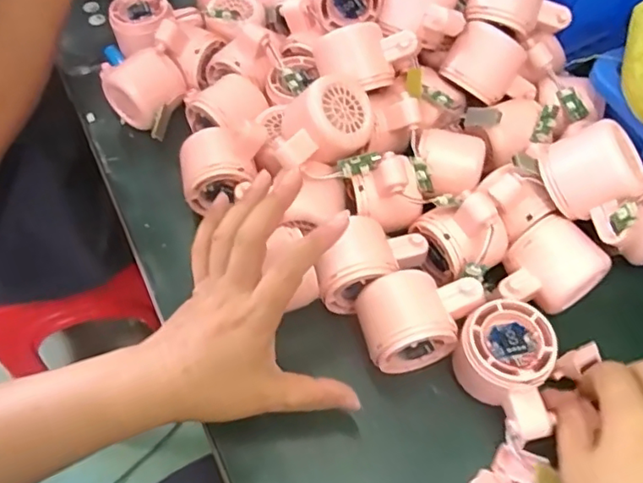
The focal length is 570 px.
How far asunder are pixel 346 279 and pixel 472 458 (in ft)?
0.459

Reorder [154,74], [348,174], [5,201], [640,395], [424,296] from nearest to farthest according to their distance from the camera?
[640,395] → [424,296] → [348,174] → [154,74] → [5,201]

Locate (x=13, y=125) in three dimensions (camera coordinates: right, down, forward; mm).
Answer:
(-253, -95, 469)

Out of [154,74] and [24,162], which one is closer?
[154,74]

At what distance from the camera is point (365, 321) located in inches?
14.78

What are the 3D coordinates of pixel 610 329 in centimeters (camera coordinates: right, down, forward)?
(22.3, 6.8, 43.7)

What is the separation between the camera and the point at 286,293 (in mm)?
338

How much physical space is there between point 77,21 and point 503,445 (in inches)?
23.57

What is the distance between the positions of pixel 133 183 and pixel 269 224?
194 millimetres

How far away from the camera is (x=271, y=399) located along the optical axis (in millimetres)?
346

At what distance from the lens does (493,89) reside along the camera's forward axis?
0.476m

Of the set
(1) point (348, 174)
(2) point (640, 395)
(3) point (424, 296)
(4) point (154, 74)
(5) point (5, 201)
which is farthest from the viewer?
(5) point (5, 201)

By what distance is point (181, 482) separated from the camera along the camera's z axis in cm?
47.8

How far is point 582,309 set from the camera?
0.456 meters

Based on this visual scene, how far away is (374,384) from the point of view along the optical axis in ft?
1.309

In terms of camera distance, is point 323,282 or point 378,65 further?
point 378,65

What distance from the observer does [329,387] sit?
0.350 metres

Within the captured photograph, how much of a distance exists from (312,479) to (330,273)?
132 mm

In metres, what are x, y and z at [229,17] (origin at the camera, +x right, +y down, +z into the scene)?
(-0.083, -0.203, 0.516)

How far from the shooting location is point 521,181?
0.394 m

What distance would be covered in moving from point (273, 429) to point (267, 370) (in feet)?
0.199

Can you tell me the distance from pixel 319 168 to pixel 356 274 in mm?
94

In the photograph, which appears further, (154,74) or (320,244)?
(154,74)
